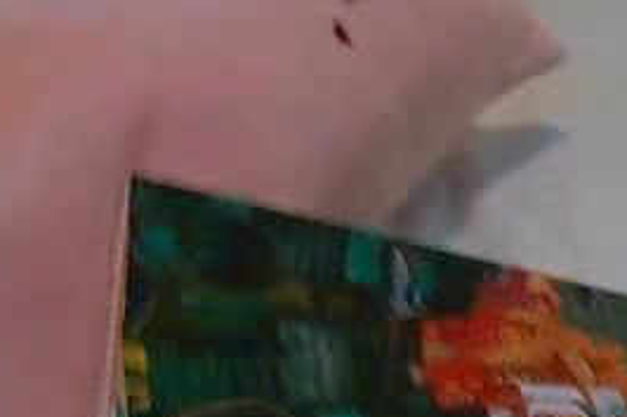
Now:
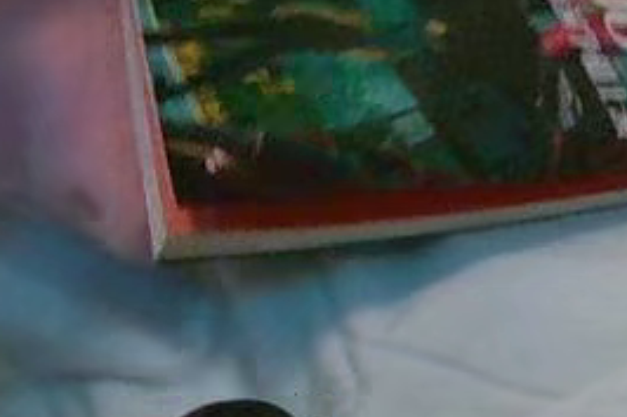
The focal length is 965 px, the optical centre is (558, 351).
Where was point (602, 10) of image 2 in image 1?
out of view
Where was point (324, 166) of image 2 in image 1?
out of view
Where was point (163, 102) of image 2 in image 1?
out of view
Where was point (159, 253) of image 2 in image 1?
out of view
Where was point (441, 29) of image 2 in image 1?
out of view
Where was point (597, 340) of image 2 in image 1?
out of view
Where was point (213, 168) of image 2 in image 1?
out of view
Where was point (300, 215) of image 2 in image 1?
out of view
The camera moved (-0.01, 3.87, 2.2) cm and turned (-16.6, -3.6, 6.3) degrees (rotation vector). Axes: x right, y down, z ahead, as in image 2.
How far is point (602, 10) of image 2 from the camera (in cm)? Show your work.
Match in image 1: out of view, so can't triangulate
Depth ~ 27.3 cm
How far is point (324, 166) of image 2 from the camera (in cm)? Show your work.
Match in image 1: out of view, so can't triangulate
Depth ~ 21.1 cm
